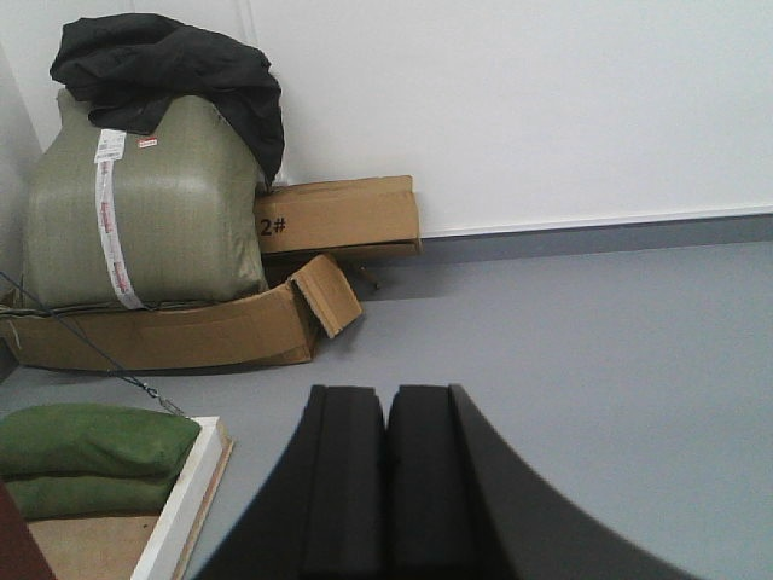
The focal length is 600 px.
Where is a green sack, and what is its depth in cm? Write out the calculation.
Position in the image: (68, 438)
Endpoints: (100, 405), (100, 474)
Apparent span = 474 - 405 = 69 px
Physical span ≈ 14.9 cm
Depth = focal length · physical span / apparent span = 600 · 14.9 / 69 = 129.6 cm
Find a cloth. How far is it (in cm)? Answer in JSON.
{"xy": [125, 63], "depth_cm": 157.0}
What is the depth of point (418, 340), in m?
1.73
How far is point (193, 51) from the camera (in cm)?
160.7
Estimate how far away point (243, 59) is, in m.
1.65
